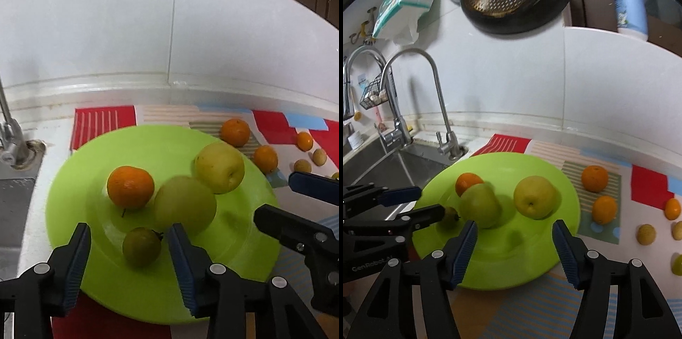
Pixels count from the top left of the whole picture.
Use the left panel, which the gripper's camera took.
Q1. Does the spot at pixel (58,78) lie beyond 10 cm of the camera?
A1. yes

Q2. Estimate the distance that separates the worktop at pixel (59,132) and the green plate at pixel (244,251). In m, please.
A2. About 0.271 m.

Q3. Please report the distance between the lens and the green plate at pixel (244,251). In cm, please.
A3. 16.6 cm, roughly.

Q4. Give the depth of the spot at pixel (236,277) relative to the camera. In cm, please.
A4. Approximately 7.5 cm.

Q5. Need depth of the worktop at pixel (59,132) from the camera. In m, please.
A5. That's 0.269 m.

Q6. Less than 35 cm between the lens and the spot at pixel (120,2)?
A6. yes

